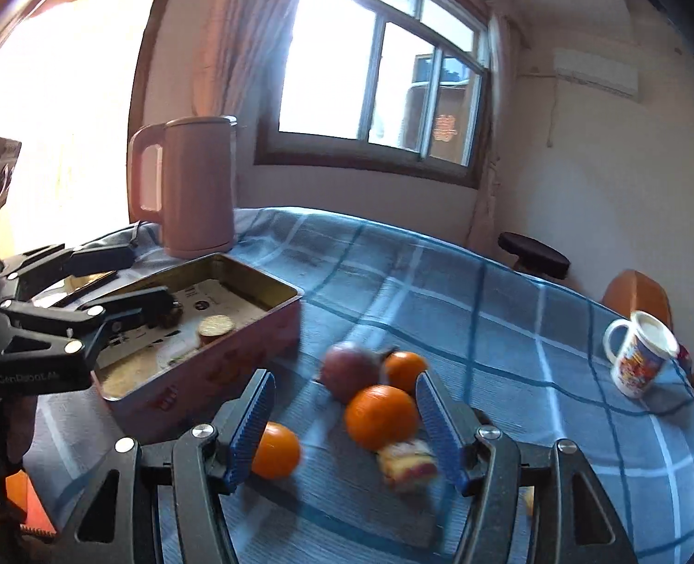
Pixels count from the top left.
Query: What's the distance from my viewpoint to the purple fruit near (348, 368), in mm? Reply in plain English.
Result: The purple fruit near (348, 368) sits 193 mm from the camera.
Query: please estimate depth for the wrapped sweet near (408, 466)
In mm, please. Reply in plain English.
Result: The camera is separated from the wrapped sweet near (408, 466) by 137 mm.
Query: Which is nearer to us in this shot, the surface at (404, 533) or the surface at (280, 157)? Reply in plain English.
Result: Comparing the surface at (404, 533) and the surface at (280, 157), the smaller distance from the camera belongs to the surface at (404, 533).
